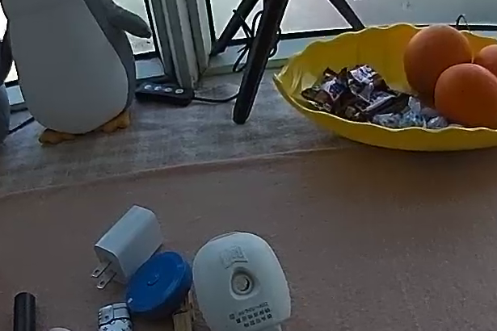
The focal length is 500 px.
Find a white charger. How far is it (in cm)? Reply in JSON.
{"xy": [130, 237], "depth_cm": 34.1}
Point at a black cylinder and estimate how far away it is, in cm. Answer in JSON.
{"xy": [25, 327], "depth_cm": 31.6}
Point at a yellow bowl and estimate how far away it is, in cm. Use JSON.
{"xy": [426, 137], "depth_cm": 37.0}
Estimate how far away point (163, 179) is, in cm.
43.5
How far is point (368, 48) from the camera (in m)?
0.508
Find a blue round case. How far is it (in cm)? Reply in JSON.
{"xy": [158, 283], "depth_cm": 32.4}
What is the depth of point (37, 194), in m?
0.440
